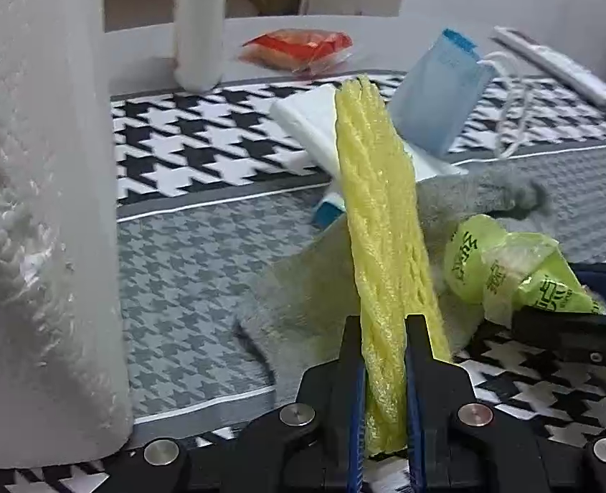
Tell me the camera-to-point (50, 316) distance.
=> 80 mm.
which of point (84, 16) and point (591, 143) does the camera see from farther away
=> Point (591, 143).
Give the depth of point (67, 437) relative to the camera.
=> 109 mm.
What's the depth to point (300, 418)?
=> 81 mm.
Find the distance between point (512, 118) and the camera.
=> 323 mm.
